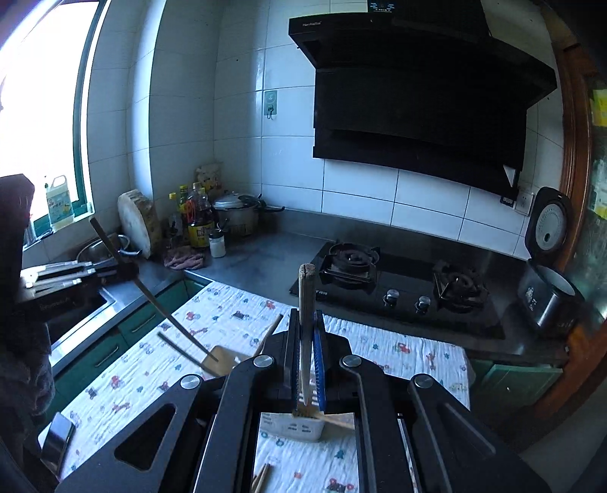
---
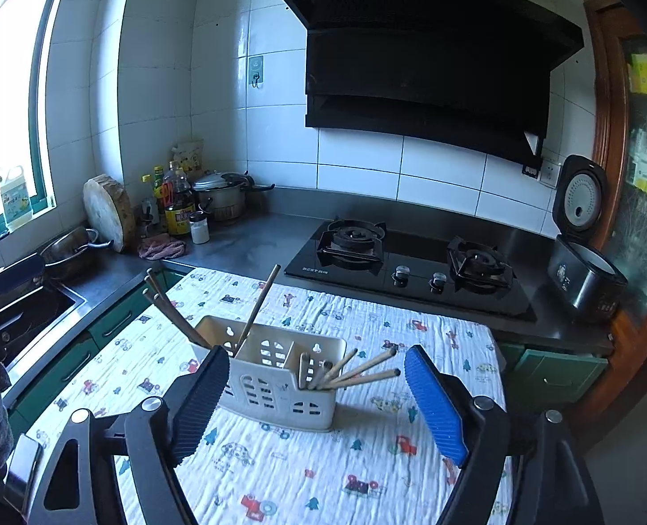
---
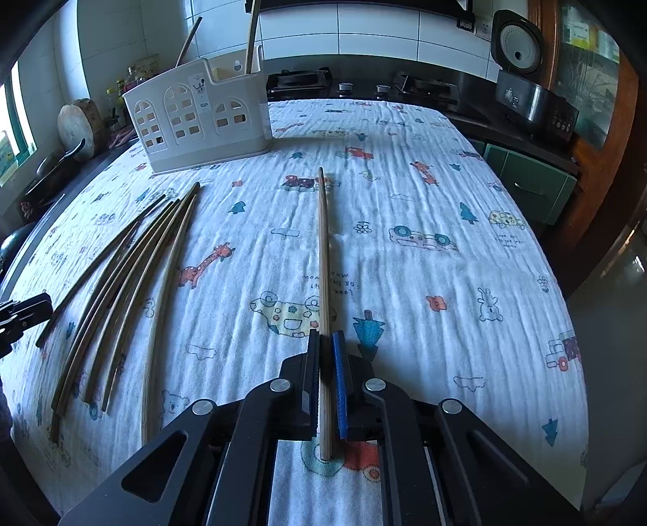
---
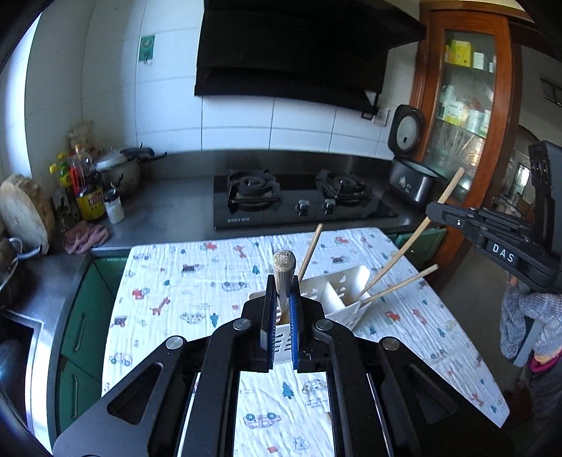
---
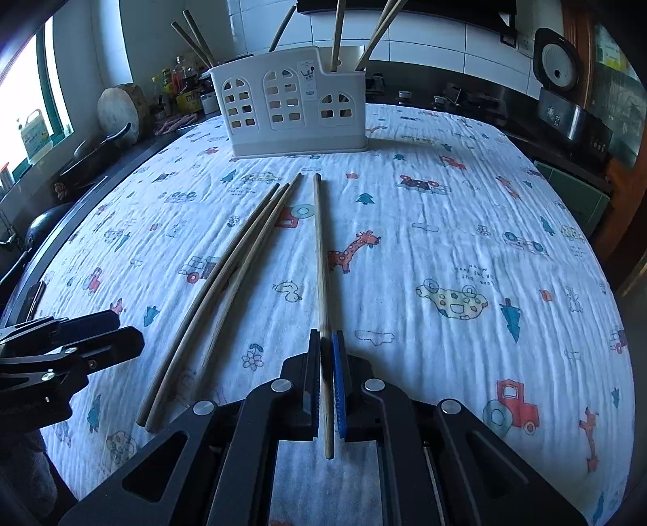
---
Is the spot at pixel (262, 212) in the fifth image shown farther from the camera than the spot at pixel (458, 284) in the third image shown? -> Yes
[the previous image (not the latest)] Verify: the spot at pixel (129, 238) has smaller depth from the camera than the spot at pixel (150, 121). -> Yes
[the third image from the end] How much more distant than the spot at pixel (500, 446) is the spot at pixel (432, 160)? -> Around 224mm
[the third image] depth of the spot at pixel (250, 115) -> Around 240mm
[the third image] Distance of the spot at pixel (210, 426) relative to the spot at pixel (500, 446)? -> Around 78mm
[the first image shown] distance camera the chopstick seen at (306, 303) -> Around 103mm
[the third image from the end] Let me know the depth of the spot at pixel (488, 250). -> Around 170mm
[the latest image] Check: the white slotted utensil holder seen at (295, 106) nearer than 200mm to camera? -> No
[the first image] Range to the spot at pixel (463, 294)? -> Around 687mm
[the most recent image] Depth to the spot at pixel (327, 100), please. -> Around 241mm
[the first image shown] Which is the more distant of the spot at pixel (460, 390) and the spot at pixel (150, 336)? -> The spot at pixel (150, 336)
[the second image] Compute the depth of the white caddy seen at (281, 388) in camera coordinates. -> Around 299mm
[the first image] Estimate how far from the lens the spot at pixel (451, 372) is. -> Around 424mm
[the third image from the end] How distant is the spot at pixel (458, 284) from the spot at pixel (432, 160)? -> Around 193mm
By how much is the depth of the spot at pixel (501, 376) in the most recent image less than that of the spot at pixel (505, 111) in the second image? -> 574mm
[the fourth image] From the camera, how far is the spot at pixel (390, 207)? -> Around 915mm
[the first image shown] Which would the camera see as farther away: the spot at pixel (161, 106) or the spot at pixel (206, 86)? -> The spot at pixel (206, 86)
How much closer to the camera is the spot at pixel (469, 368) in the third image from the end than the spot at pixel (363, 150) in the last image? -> 175mm
